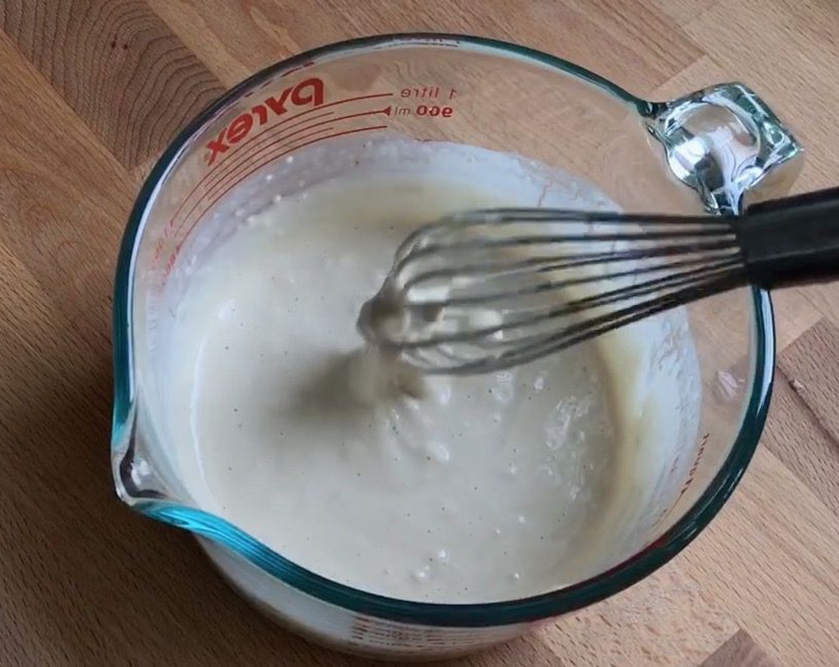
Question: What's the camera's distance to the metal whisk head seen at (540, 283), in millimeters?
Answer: Looks like 482 millimeters.

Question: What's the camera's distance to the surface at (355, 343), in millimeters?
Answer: Looks like 468 millimeters.

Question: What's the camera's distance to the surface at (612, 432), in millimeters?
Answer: Looks like 475 millimeters.

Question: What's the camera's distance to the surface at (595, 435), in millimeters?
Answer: Looks like 473 millimeters.

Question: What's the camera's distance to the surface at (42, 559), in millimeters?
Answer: Looks like 445 millimeters.

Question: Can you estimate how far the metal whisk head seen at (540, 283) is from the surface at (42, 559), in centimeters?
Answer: Close to 14.1 centimeters.

